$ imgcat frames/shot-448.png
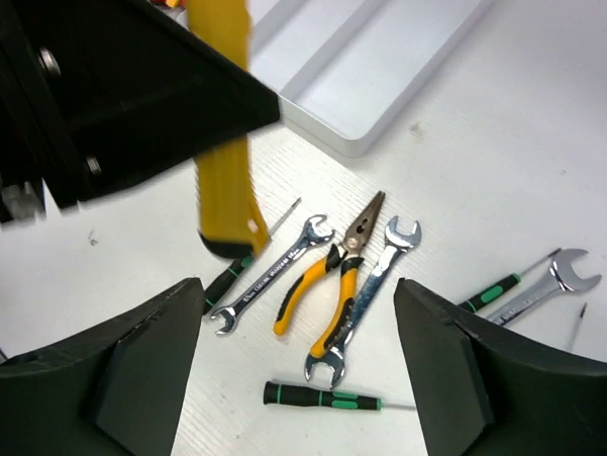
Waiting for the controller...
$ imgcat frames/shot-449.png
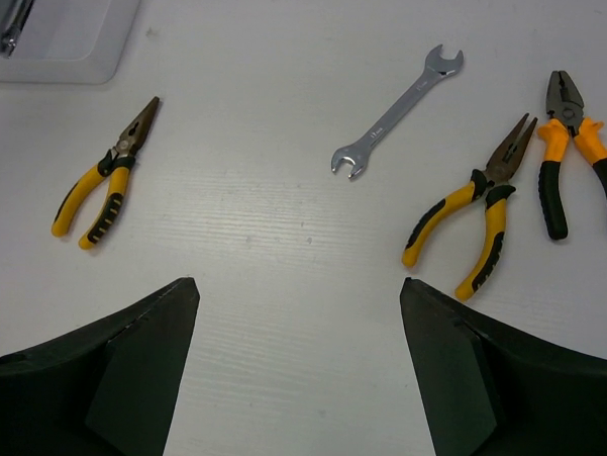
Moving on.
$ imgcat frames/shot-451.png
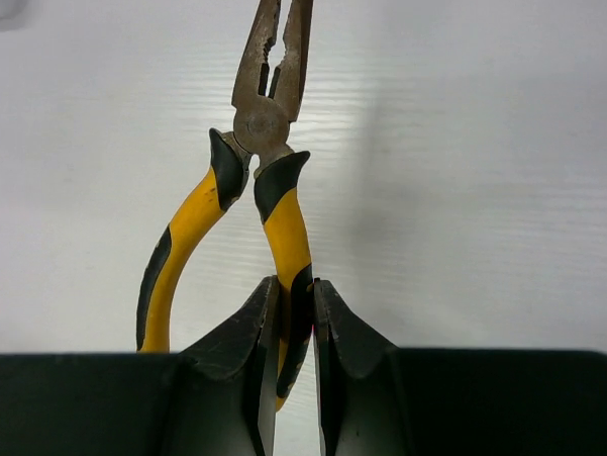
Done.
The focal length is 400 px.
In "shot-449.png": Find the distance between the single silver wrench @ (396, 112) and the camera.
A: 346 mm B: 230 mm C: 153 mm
A

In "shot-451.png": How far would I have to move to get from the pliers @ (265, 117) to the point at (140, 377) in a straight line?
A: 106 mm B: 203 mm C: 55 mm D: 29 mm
A

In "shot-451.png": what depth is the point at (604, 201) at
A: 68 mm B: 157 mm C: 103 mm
B

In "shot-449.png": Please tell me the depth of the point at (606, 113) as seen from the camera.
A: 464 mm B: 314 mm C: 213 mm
B

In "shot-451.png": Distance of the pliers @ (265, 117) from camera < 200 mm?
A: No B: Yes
B

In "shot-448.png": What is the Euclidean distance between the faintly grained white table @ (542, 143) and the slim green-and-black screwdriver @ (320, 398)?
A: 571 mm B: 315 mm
B

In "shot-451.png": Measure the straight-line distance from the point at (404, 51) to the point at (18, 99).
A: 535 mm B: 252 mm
B

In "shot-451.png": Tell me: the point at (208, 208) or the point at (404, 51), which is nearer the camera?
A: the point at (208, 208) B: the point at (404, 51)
A

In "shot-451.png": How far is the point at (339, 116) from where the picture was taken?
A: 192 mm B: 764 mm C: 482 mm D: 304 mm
A

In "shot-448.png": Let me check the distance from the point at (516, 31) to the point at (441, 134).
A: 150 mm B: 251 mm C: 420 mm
A

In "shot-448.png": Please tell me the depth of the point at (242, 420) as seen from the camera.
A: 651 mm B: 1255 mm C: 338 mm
C

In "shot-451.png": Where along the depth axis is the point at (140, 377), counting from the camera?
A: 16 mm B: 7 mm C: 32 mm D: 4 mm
C

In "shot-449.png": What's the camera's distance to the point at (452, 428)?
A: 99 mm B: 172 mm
A

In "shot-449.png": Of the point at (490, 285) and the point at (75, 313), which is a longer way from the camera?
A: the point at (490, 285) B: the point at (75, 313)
B

